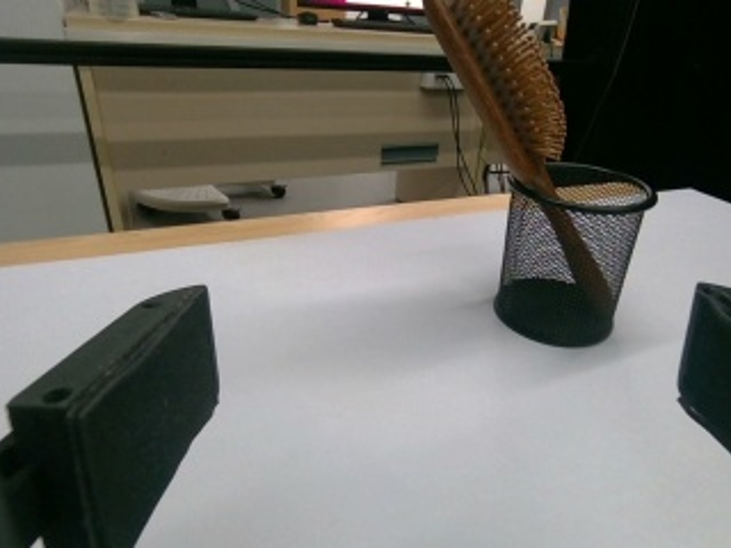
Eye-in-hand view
Of the point at (423, 416) and the point at (352, 521), which lies nearer to the camera? -> the point at (352, 521)
How far does the point at (350, 254) lie from the point of view of this shot? Answer in centimetres. -> 42.1 cm
The point at (654, 179) is it farther from camera than the point at (51, 297)? Return a boolean. -> true
From where this photo was taken, how far away is the point at (142, 503)? Answer in centimetres. -> 7.1 cm
Camera-to-point at (261, 60) range? Answer in centimetres. -> 104.9 cm
Determine the distance from the point at (261, 60) to the point at (654, 179). Answer in centimetres. -> 122.5 cm
